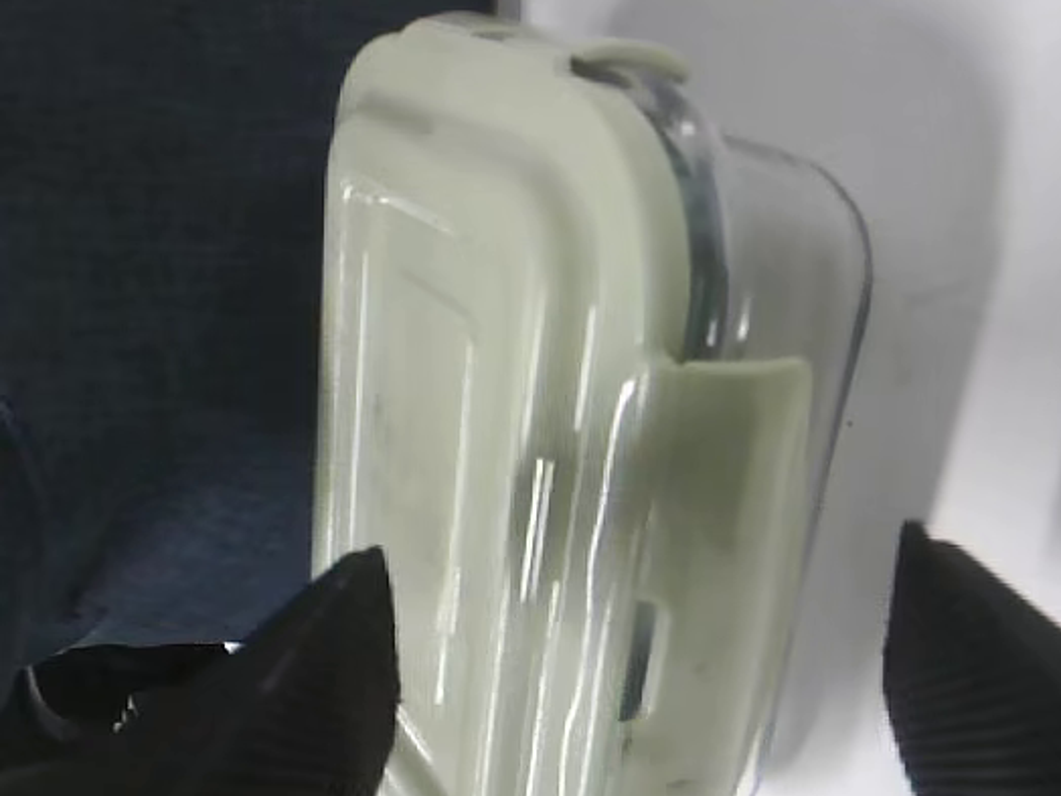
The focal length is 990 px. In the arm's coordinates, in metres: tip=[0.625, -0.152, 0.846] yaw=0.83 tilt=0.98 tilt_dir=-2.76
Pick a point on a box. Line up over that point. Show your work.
Box: at (549, 491)
Spot straight below the gripper: (697, 587)
Offset right in the picture ≈ -0.015 m
Offset up in the picture ≈ 0.012 m
Picture right, in the arm's axes = (cos(yaw), sin(yaw)) = (cos(0.83), sin(0.83)) = (0.675, 0.738)
Picture up, in the arm's axes = (-sin(yaw), cos(yaw)) = (-0.738, 0.675)
Move = offset right × picture right + offset up × picture up = -0.015 × (0.675, 0.738) + 0.012 × (-0.738, 0.675) = (-0.019, -0.003) m
New position = tip + move = (0.625, -0.152) + (-0.019, -0.003) = (0.606, -0.155) m
Distance to move = √((-0.019)² + (-0.003)²) = 0.019 m
Lined up before moving (within 0.02 m)? 0.019 < 0.02, so yes
